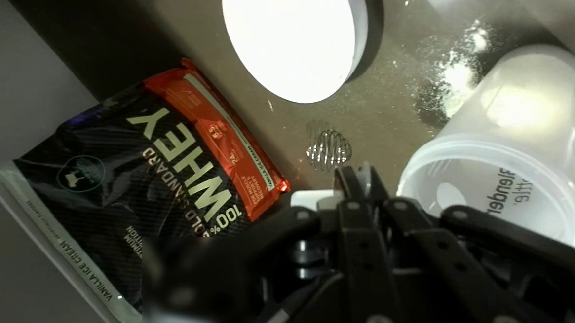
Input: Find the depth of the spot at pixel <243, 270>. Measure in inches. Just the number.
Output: 3.7
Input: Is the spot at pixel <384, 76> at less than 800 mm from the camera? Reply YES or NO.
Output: YES
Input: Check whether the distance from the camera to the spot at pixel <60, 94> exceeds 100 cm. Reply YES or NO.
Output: NO
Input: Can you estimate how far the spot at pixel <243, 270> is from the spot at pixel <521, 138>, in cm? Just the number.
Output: 16.0
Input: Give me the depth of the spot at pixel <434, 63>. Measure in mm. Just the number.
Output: 357
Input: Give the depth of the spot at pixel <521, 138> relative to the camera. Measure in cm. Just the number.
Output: 18.0
